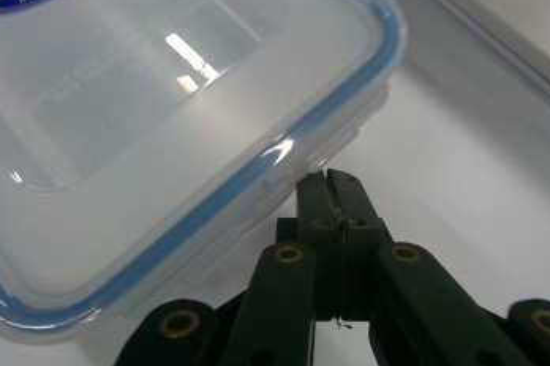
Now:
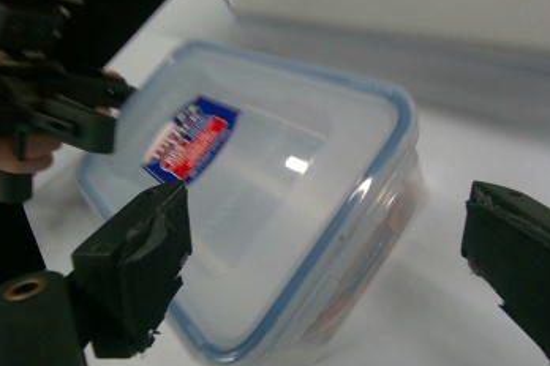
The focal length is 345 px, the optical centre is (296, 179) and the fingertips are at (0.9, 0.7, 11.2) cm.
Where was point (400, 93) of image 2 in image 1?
[392, 10]
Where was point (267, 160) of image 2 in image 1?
[165, 31]
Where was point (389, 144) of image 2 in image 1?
[361, 74]
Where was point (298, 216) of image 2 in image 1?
[202, 137]
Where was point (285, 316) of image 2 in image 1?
[153, 274]
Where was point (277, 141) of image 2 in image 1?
[183, 9]
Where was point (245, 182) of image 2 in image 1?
[122, 50]
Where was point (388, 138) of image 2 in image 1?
[360, 64]
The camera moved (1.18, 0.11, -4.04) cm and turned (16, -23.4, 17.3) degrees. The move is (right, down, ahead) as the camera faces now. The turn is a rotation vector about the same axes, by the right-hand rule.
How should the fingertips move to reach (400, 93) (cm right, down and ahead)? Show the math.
In image 1: (392, 10)
Lens distortion: small
Corrected for the turn = (392, 10) rotated by (-16, 23.4, -17.3) degrees = (500, 55)
Disparity in x = 500 − 400 = 100 px
Pixels from centre = 500 − 296 = 204 px
Depth = (focal length × move right − pixels from centre × move ahead) / disparity = (345 × 1.18 − 204 × (-4.04)) / 100 = (407.1 − (-824.16)) / 100 = 1231.26 / 100 = 12.3 cm
Right of the camera = (x − centre x) × depth / focal length = (400 − 296) × 12.3 / 345 = 3.7 cm
Down from the camera = (y − centre y) × depth / focal length = (93 − 179) × 12.3 / 345 = -3.1 cm
From the fingertips = (right, down, depth) − fingertips = (3.7, -3.1, 12.3) − (0.9, 0.7, 11.2) = (2.8, -3.8, 1.1) cm
Between the fingers? no
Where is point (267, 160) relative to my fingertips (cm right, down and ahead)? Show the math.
In image 1: (165, 31)
Lens distortion: small
Corrected for the turn = (165, 31) rotated by (-16, 23.4, -17.3) degrees = (295, 161)
Disparity in x = 295 − 267 = 28 px
Pixels from centre = 295 − 296 = -1 px
Depth = (focal length × move right − pixels from centre × move ahead) / disparity = (345 × 1.18 − (-1) × (-4.04)) / 28 = (407.1 − 4.04) / 28 = 403.06 / 28 = 14.4 cm
Right of the camera = (x − centre x) × depth / focal length = (267 − 296) × 14.4 / 345 = -1.2 cm
Down from the camera = (y − centre y) × depth / focal length = (160 − 179) × 14.4 / 345 = -0.8 cm
From the fingertips = (right, down, depth) − fingertips = (-1.2, -0.8, 14.4) − (0.9, 0.7, 11.2) = (-2.1, -1.5, 3.2) cm
Between the fingers? no
